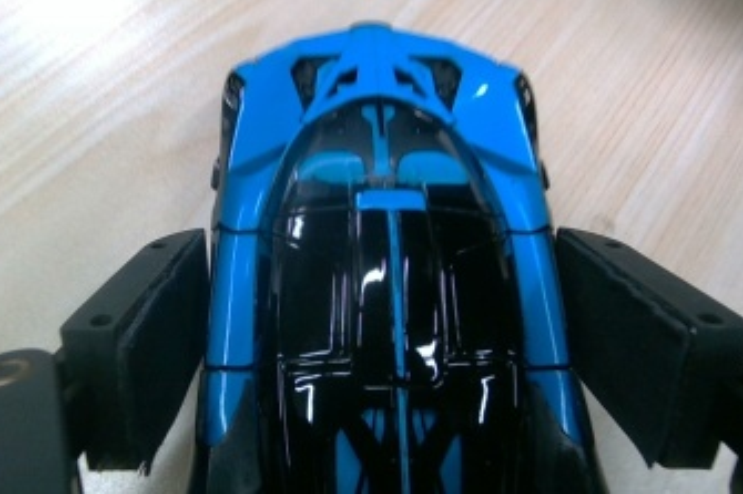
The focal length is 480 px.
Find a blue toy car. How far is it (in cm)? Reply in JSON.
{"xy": [389, 382], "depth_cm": 6.9}
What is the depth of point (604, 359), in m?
0.07
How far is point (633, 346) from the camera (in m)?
0.07
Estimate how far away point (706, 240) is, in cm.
11.7
